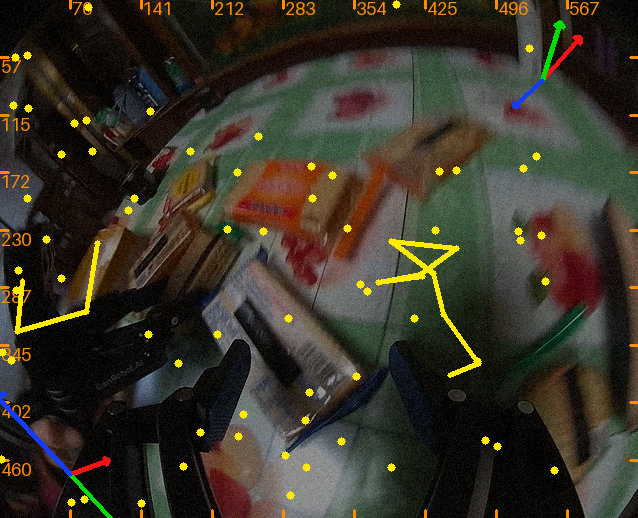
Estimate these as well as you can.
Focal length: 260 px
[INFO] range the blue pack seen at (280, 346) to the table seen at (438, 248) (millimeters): 115
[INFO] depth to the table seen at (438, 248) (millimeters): 151
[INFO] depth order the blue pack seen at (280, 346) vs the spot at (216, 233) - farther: spot at (216, 233)
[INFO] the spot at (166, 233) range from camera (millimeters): 240
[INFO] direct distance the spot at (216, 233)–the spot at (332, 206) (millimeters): 110
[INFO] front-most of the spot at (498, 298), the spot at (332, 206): spot at (498, 298)
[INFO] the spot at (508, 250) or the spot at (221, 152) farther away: spot at (221, 152)
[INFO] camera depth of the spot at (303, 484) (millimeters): 103
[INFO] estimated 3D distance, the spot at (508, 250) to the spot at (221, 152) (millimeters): 369
